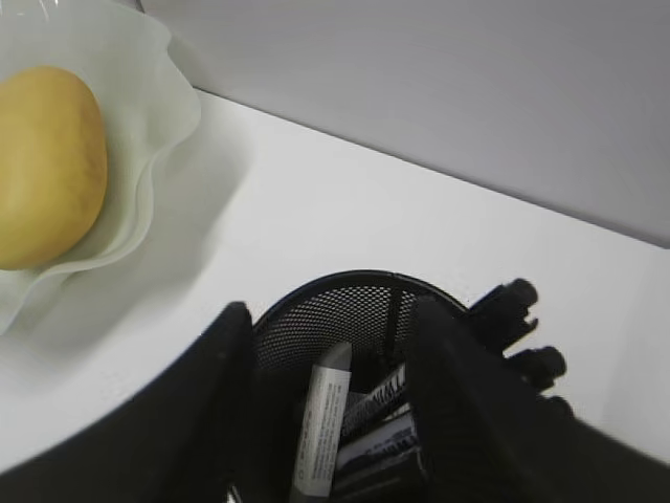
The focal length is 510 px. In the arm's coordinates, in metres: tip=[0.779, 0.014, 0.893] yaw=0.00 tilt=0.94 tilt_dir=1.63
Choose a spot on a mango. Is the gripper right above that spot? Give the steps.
Mango: pixel (52, 128)
Going straight down, the gripper lands at: (340, 375)
Gap right in the picture ≈ -0.139 m
Gap up in the picture ≈ 0.132 m
Picture right, in the arm's axes = (cos(yaw), sin(yaw)) = (cos(0.00), sin(0.00)) = (1.000, 0.000)
Picture up, in the arm's axes = (-sin(yaw), cos(yaw)) = (0.000, 1.000)
Move = gap right × picture right + gap up × picture up = -0.139 × (1.000, 0.000) + 0.132 × (0.000, 1.000) = (-0.139, 0.132) m
Goal = tip + move = (0.779, 0.014) + (-0.139, 0.132) = (0.640, 0.146) m
Distance to move = √((-0.139)² + 0.132²) = 0.192 m
Lined up (within 0.02 m)? 0.192 ≥ 0.02, so no
